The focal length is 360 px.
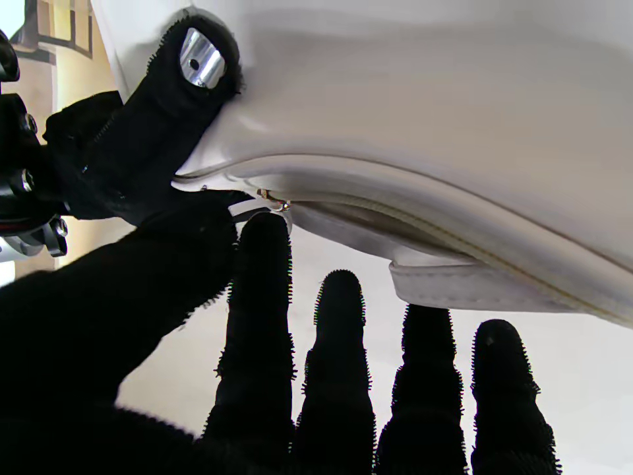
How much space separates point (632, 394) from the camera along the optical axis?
350mm

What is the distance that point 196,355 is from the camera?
675mm

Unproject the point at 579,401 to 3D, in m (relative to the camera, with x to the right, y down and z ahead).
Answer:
(0.291, 0.182, 0.373)

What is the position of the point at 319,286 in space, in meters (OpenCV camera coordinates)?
(0.005, 0.073, 0.533)

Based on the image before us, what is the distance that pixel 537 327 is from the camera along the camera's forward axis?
39.5cm

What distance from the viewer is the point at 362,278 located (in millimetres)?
499

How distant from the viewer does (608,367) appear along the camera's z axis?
1.183 ft

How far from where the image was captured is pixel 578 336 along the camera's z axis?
0.375m

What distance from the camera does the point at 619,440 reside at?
1.163ft

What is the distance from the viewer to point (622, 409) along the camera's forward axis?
35.4 cm

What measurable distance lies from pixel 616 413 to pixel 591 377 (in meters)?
0.044

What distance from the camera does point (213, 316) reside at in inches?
25.91

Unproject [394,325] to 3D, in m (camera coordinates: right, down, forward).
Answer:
(0.106, 0.119, 0.476)
